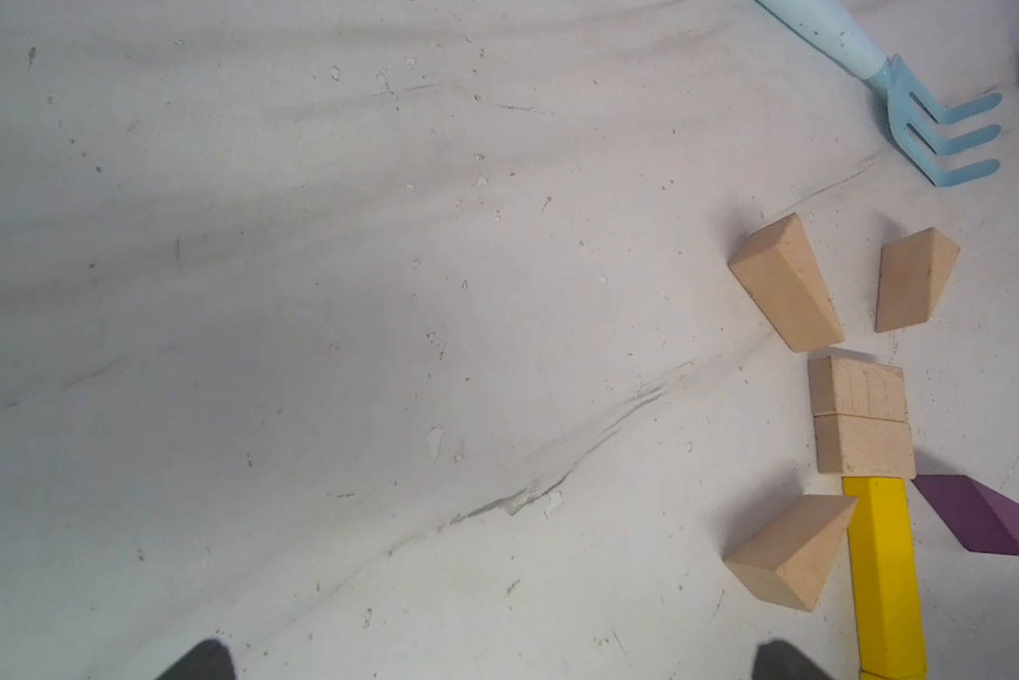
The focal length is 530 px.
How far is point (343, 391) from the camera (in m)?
0.19
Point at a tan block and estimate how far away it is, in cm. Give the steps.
Location: (774, 264)
Endpoints: (760, 230), (806, 350)
Size in the image = √((806 − 760)² + (350 − 230)²) = 129 px
Actual size ≈ 6.6 cm
Distance = focal length × actual size ÷ size in the image = 530 × 6.6 ÷ 129 = 27.1 cm
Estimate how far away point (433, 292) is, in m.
0.21
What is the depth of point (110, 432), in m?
0.16
